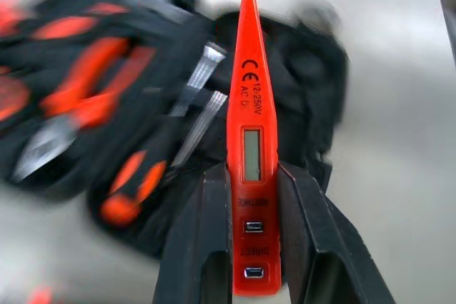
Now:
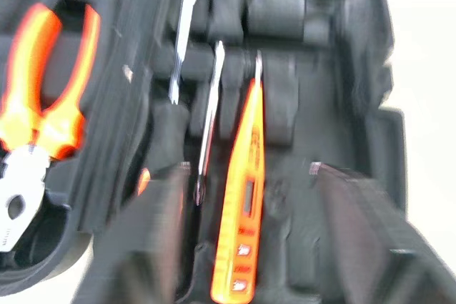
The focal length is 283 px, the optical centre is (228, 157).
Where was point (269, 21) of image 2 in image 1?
hidden
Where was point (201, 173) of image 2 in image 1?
[173, 165]
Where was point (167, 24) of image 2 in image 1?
[188, 65]
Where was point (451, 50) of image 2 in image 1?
[391, 139]
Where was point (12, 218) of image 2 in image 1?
[34, 153]
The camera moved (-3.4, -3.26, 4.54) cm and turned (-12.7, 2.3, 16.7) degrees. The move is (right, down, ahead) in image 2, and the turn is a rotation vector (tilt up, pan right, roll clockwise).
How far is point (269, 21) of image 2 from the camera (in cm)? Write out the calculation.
Match in image 1: hidden, so can't triangulate
Depth ≈ 17.0 cm
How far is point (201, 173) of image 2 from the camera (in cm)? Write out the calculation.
Match in image 1: (173, 165)
Lens distortion: small
With the camera's turn undone = (173, 165) rotated by (12.7, -2.3, -16.7) degrees = (156, 120)
Disparity in y = 120 − 173 = -53 px
Pixels from centre = 120 − 157 = -37 px
Depth = (focal length × move down − pixels from centre × move ahead) ÷ disparity = (283 × (-3.26) − (-37) × 4.54) ÷ (-53) = (-922.58 − (-167.98)) ÷ (-53) = -754.6 ÷ (-53) = 14.2 cm
